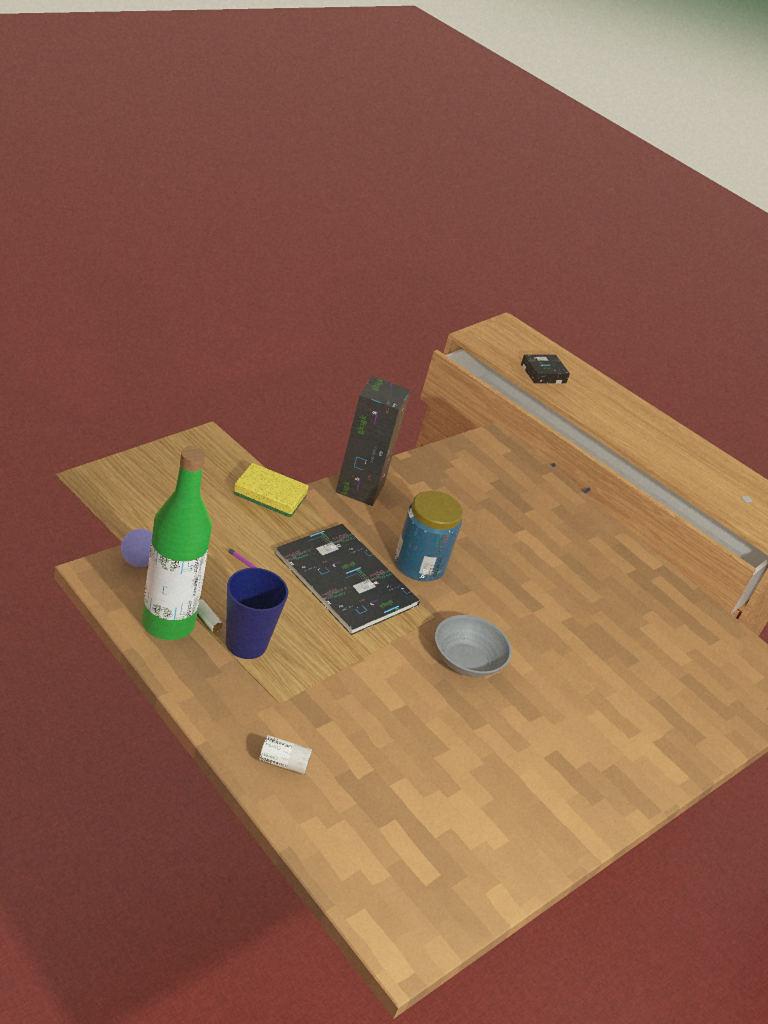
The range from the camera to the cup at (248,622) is 1.6m.
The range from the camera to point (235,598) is 1.6m.
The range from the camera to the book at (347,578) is 1.8m.
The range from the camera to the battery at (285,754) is 1.5m.
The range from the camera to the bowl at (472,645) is 1.8m.
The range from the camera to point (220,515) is 1.9m.
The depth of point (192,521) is 1.5m.
